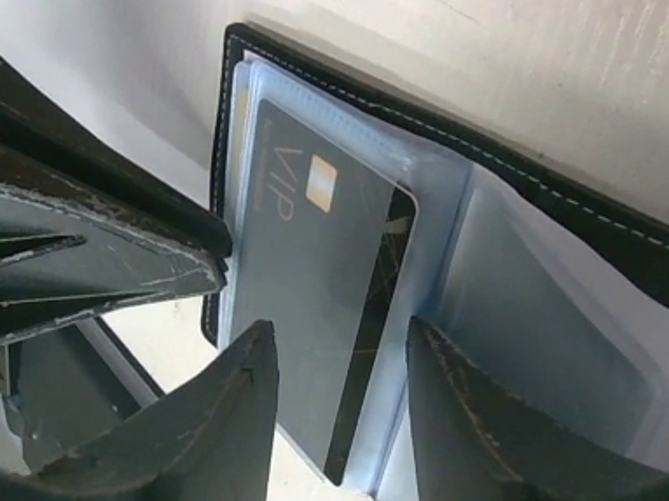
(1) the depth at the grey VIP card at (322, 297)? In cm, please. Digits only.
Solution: 16.8
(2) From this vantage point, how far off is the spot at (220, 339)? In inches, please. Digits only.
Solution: 8.4
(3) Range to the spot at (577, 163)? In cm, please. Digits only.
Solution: 12.4
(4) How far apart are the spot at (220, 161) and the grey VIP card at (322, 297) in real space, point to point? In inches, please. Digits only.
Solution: 2.3
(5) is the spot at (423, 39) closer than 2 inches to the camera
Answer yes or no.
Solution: No.
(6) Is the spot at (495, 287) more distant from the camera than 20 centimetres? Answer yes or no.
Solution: No.
